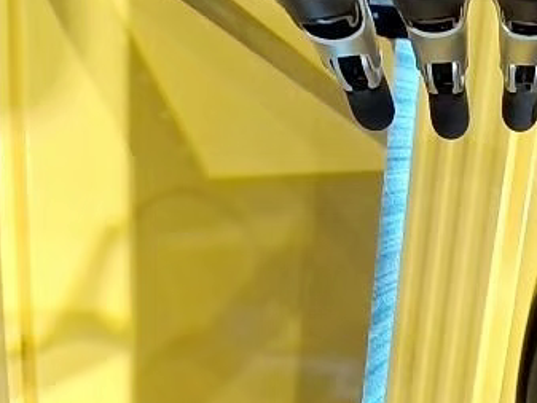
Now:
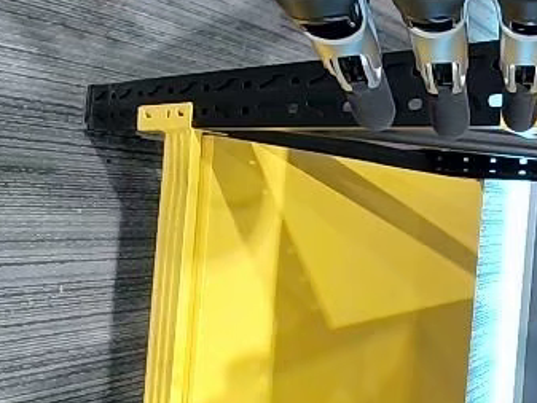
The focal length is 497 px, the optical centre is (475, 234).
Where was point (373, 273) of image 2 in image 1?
[259, 123]
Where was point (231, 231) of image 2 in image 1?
[60, 40]
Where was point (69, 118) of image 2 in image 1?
out of view
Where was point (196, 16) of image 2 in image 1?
out of view
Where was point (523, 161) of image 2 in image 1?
hidden
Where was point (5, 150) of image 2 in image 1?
out of view
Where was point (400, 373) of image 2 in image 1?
[298, 239]
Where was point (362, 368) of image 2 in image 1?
[251, 229]
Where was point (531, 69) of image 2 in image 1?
on the gripper
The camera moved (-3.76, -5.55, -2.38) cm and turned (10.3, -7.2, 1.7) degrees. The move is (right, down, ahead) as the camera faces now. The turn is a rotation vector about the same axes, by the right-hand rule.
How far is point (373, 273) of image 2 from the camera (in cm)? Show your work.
Match in image 1: (259, 123)
Lens distortion: small
Without the rotation = (259, 123) rotated by (-10.3, 7.2, -1.7) degrees = (332, 222)
Disparity in y = 222 - 273 = -51 px
Pixels from centre = 222 - 234 = -12 px
Depth = (focal length × move down - pixels from centre × move ahead) / disparity = (497 × (-5.55) - (-12) × (-2.38)) / (-51) = (-2758.35 - 28.56) / (-51) = -2786.91 / (-51) = 54.6 cm
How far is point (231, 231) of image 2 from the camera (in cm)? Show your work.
Match in image 1: (60, 40)
Lens distortion: small
Without the rotation = (60, 40) rotated by (-10.3, 7.2, -1.7) degrees = (169, 159)
Disparity in y = 159 - 231 = -72 px
Pixels from centre = 159 - 234 = -75 px
Depth = (focal length × move down - pixels from centre × move ahead) / disparity = (497 × (-5.55) - (-75) × (-2.38)) / (-72) = (-2758.35 - 178.5) / (-72) = -2936.85 / (-72) = 40.8 cm
